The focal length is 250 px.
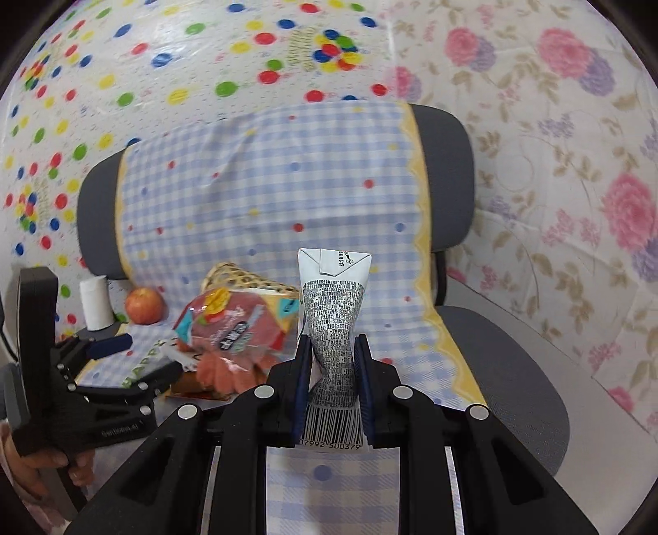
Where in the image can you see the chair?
(506, 362)

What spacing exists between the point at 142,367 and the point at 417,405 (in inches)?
14.25

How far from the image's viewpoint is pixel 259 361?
25.1 cm

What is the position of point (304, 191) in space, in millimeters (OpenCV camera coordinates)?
(-41, -136, 371)

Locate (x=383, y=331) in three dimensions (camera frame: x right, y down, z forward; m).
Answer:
(0.073, 0.072, 0.354)

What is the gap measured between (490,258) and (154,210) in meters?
0.655

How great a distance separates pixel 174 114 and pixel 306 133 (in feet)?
1.214

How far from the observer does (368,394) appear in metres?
0.082

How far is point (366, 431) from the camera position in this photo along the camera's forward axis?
0.072 meters

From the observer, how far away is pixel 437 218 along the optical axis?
0.377 meters

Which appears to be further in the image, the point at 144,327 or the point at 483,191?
the point at 483,191

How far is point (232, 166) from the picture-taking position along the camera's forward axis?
1.147 ft

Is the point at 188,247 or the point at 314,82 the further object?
the point at 314,82

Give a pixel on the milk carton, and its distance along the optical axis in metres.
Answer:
(332, 325), 0.111 metres

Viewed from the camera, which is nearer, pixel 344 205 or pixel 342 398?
pixel 342 398

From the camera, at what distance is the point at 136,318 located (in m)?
0.363

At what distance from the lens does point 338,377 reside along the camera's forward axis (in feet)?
0.346

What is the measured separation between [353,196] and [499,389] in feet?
1.089

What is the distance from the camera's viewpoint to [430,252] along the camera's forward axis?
399 mm
